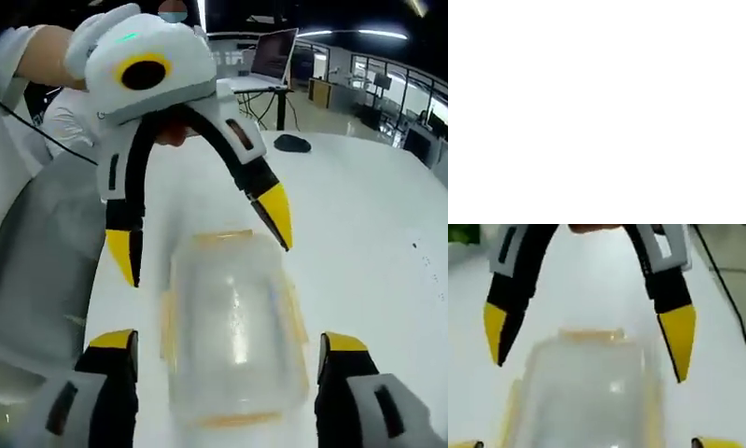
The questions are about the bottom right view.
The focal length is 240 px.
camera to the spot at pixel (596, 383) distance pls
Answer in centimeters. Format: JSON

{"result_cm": 26.8}

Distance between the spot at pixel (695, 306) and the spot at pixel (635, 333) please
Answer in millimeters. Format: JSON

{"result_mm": 117}

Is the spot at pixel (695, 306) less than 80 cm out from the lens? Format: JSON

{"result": true}

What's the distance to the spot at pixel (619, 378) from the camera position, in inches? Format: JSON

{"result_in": 10.7}

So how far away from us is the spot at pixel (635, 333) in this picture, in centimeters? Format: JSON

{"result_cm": 32.1}

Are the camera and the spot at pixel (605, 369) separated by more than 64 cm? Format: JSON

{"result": false}

